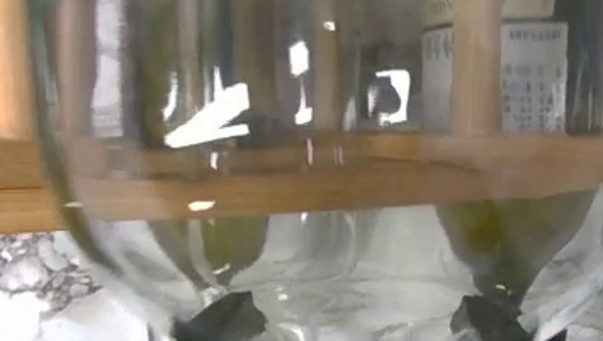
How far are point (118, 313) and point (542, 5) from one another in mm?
397

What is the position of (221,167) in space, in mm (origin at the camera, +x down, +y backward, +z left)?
(0, -91, 9)

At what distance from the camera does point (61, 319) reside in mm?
465

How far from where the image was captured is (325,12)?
0.279ft

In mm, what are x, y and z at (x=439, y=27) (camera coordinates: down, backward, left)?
(-16, -85, -16)

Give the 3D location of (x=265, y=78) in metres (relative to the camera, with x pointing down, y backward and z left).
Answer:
(-0.010, -0.088, 0.004)

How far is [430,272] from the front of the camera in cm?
9.3

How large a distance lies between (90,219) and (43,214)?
4.4 cm

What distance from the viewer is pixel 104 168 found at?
0.099 m

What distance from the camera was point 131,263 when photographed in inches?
4.04

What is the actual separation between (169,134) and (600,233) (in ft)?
0.193

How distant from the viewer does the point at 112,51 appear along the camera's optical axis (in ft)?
0.311

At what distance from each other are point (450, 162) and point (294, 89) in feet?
0.067

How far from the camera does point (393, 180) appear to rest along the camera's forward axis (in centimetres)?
8.8

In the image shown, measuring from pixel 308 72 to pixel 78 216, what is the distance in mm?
42

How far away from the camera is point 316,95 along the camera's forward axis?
0.087m

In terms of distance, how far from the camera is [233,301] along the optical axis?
0.098 m

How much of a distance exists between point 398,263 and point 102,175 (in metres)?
0.040
